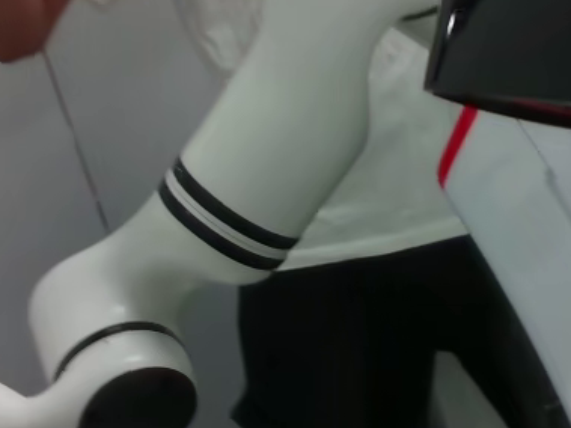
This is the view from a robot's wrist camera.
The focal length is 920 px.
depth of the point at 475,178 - 31.8 cm
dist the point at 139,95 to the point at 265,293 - 32.5 cm
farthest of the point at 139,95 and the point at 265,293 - the point at 139,95
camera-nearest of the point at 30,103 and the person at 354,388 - the person at 354,388
